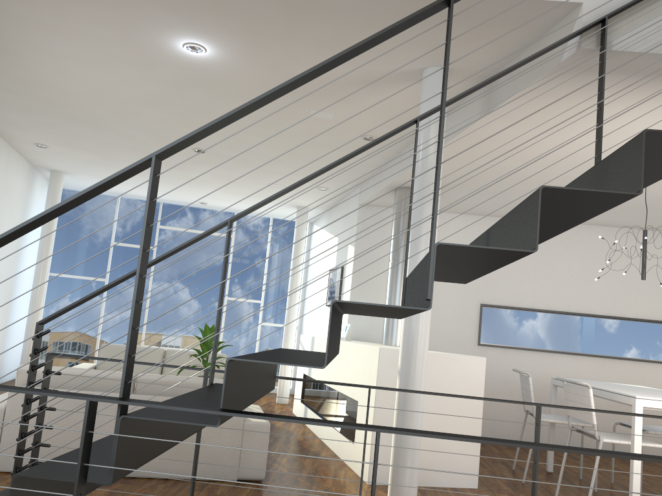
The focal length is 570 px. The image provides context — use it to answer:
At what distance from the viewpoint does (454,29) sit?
274cm

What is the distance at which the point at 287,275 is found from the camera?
8.05 meters

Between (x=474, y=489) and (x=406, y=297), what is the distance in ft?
6.85

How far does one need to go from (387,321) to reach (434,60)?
7.73ft

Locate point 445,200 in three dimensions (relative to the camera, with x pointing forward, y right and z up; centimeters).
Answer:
(524, 105, 57)

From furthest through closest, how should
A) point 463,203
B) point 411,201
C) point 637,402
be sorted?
1. point 463,203
2. point 637,402
3. point 411,201

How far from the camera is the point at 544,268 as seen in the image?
18.4 ft

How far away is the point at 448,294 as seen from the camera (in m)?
5.64

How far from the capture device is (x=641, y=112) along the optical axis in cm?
297

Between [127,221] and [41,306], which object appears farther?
[127,221]

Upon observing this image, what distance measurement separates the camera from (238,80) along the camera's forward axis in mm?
3565

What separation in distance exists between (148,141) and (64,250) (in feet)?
10.3

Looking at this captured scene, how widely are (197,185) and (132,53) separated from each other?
3234mm

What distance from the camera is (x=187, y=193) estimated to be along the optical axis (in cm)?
699

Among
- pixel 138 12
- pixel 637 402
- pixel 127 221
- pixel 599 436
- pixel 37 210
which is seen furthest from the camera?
pixel 127 221

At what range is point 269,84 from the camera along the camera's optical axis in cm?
359

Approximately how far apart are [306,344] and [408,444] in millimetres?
3085

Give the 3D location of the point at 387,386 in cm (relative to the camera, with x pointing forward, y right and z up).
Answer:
(363, 36, -78)

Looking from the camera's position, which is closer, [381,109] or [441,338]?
[381,109]

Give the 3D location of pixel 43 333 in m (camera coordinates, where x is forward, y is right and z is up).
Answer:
(2.35, -1.18, -0.29)

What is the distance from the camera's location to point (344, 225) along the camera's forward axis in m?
6.28

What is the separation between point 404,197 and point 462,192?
19.6 inches

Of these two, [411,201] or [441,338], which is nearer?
[411,201]
